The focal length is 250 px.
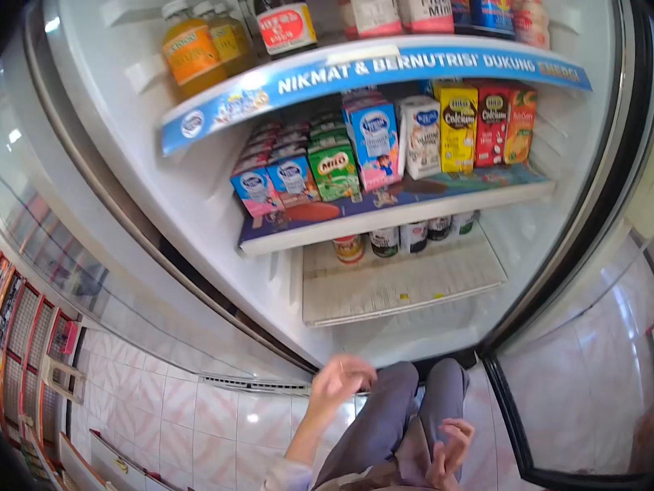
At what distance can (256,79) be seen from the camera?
0.156 metres

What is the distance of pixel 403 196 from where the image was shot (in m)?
0.304

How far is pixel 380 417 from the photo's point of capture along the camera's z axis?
456mm

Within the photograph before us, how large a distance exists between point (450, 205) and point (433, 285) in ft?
0.895

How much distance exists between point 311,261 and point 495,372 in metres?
0.679

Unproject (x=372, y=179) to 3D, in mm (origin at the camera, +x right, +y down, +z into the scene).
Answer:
(58, -84, 311)

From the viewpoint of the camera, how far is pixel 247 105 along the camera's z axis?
16.0 cm

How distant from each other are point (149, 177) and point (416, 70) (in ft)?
0.800

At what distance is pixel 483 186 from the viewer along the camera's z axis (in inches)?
10.95

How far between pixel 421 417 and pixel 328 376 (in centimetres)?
35.8

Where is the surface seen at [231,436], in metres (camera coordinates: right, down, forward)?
(-0.524, 1.015, 0.980)

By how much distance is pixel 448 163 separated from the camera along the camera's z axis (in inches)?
11.84

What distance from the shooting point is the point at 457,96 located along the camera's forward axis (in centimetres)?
22.9

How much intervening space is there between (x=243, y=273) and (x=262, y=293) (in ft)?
0.183

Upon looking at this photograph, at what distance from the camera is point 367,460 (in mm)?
393

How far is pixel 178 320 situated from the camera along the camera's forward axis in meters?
0.360

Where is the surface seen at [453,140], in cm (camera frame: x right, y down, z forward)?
(16.3, -13.7, 27.5)

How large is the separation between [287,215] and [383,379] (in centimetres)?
46.1
